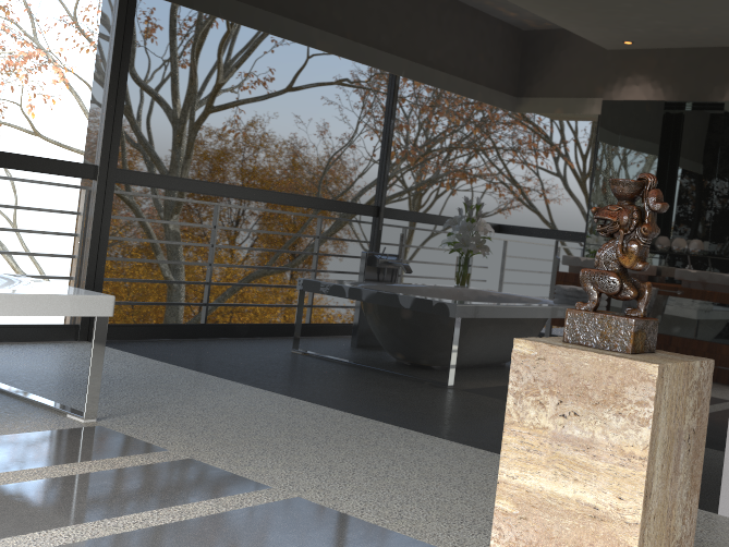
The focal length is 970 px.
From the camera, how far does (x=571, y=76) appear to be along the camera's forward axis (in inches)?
155

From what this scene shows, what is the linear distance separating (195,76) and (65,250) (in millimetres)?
3002

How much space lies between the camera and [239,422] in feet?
13.9

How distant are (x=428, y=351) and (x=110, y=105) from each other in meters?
2.82

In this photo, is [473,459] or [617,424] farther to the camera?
[473,459]

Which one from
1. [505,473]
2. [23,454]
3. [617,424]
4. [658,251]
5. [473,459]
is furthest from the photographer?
[473,459]

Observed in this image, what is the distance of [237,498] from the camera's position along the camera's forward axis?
3.11 metres

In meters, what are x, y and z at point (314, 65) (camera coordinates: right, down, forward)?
(-0.26, -1.06, 4.93)

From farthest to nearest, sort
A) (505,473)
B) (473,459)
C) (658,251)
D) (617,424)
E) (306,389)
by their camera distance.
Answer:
1. (306,389)
2. (473,459)
3. (658,251)
4. (505,473)
5. (617,424)

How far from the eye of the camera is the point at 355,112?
186 inches

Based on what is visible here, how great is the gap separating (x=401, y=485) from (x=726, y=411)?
1214 mm

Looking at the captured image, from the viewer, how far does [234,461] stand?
3.56 m

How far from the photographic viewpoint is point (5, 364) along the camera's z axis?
503cm

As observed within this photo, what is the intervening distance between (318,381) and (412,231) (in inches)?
36.3

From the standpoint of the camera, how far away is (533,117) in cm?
406

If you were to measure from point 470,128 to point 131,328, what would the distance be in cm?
259

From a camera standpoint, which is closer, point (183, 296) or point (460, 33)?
point (460, 33)

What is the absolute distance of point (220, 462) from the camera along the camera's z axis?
11.6 ft

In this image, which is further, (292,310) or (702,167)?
(292,310)

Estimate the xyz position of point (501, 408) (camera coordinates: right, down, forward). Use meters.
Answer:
(0.59, 0.57, 4.11)

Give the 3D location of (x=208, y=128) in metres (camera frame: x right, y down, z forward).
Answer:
(-0.87, -0.82, 5.45)

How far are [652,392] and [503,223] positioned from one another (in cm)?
238

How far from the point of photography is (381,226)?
4.59m
